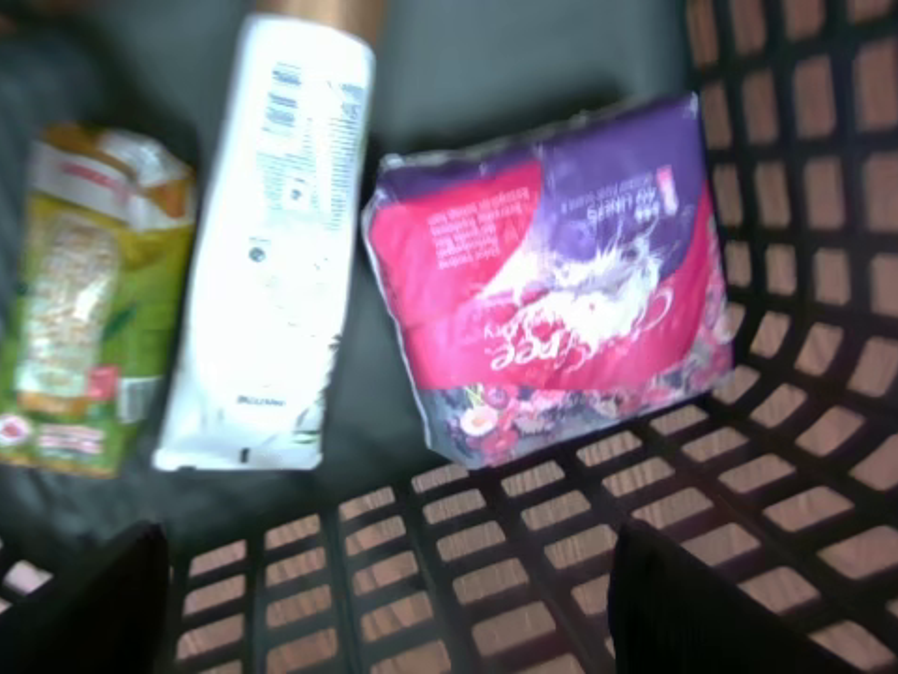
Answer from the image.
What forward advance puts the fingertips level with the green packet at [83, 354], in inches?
It's 5.2 in.
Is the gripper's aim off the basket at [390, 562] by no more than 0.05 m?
no
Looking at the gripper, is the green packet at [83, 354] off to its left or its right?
My answer: left.
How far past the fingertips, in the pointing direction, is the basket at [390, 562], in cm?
10.6 cm along the approach axis.
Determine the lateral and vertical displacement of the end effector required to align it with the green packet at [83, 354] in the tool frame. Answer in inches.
You'd move 4.4 in to the left and 1.4 in down.
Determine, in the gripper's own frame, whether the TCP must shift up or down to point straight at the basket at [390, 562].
In the gripper's own frame, pointing straight at the basket at [390, 562] requires the gripper to move down.
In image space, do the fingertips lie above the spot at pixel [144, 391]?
No.
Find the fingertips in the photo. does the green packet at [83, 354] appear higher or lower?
In the photo, the green packet at [83, 354] appears higher than the fingertips.
